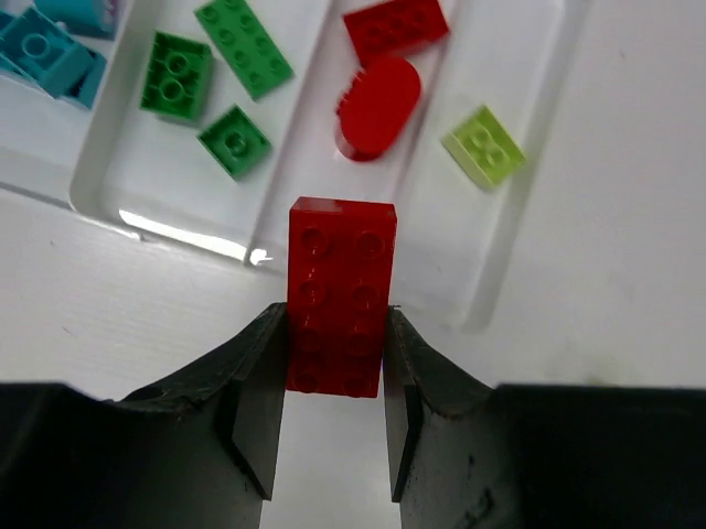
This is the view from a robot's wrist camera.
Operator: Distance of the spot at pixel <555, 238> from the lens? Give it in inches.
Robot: Somewhere near 12.6 inches.
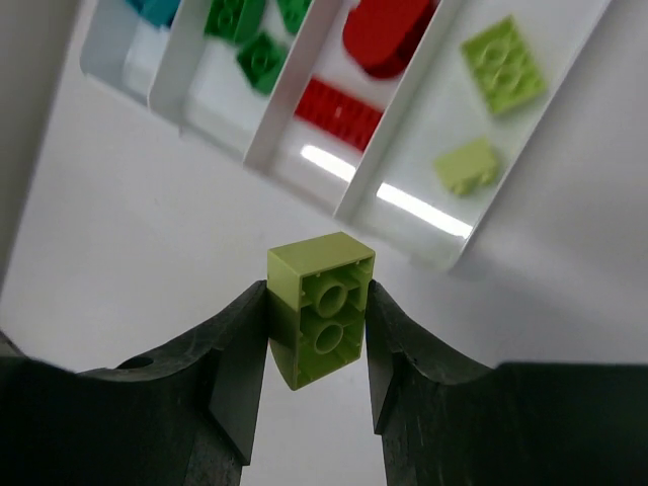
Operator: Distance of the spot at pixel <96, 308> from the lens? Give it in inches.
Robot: Somewhere near 15.6 inches.
